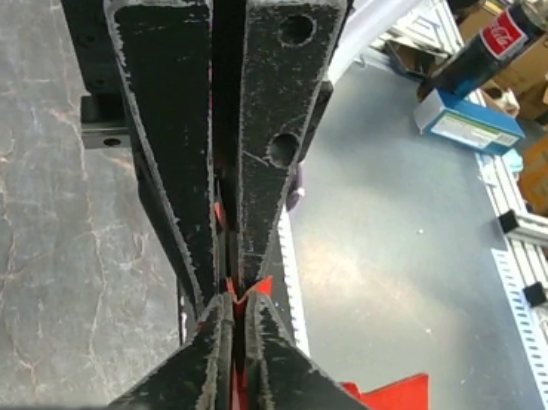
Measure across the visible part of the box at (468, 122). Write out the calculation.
Actual size: about 5.6 cm
Endpoints: (462, 142), (475, 104)
Apparent size = sqrt((475 - 462)^2 + (142 - 104)^2) = 40 px
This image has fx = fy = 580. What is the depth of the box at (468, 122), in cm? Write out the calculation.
Distance = focal length * actual size / apparent size = 580 * 5.6 / 40 = 81.2 cm
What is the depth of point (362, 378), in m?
0.558
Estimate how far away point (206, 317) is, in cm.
12.3
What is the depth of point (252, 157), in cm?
14.7
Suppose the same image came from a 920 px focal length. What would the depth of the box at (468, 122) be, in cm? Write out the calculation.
Distance = focal length * actual size / apparent size = 920 * 5.6 / 40 = 128.8 cm
